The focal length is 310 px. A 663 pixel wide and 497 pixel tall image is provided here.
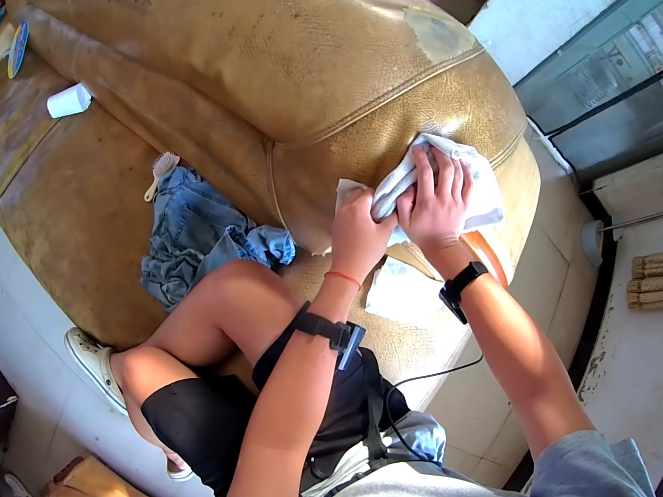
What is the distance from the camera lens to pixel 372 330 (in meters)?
0.62

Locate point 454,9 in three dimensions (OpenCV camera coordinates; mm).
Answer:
(921, -1751, 1596)

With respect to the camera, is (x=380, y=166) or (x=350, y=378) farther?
(x=350, y=378)

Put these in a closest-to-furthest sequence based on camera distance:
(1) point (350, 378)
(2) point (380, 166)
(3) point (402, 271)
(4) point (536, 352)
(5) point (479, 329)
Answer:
(4) point (536, 352), (5) point (479, 329), (2) point (380, 166), (1) point (350, 378), (3) point (402, 271)

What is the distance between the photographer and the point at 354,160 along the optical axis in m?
0.43

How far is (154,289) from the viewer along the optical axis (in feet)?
2.09

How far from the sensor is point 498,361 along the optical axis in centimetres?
32.5

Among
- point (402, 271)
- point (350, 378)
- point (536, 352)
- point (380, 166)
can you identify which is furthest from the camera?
point (402, 271)

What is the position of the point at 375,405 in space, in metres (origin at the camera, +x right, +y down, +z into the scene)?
(0.071, 0.243, 0.429)

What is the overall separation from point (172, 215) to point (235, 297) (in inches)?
13.04

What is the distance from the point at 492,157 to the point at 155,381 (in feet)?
2.19

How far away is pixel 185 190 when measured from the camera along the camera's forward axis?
0.68 m

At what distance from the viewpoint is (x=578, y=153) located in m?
1.43

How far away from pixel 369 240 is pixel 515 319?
216 mm

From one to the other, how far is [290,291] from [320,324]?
140 mm

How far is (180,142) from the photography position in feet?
2.11

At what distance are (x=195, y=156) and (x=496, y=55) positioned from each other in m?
1.45

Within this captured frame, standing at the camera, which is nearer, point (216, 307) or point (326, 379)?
point (326, 379)

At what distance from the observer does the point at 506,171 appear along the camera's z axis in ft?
1.66

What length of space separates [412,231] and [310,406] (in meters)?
0.27

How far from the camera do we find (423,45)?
36.5 cm

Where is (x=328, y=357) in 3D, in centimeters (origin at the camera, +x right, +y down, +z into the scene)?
(-0.3, 13.3, 35.8)
